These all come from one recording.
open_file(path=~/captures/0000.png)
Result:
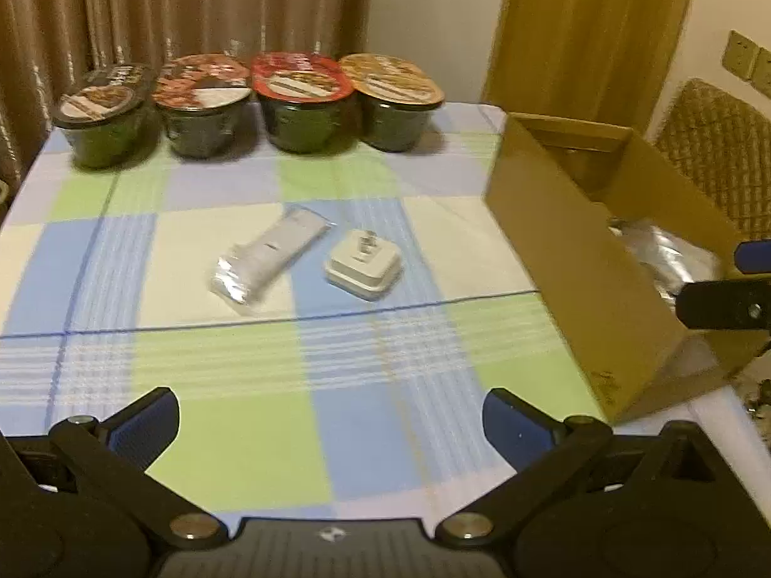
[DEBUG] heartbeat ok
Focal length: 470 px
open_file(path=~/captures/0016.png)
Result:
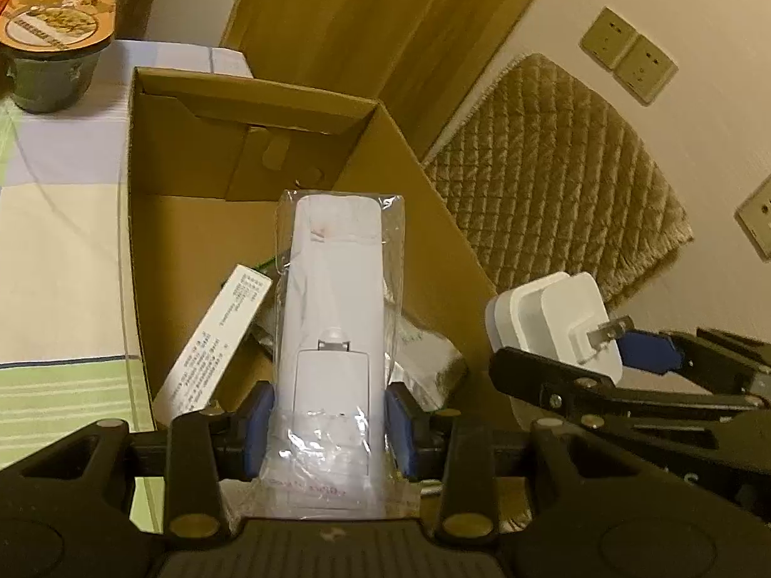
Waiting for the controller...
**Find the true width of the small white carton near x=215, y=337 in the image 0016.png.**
2.6 centimeters

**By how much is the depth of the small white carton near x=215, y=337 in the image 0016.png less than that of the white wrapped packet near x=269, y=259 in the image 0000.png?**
19.2 centimeters

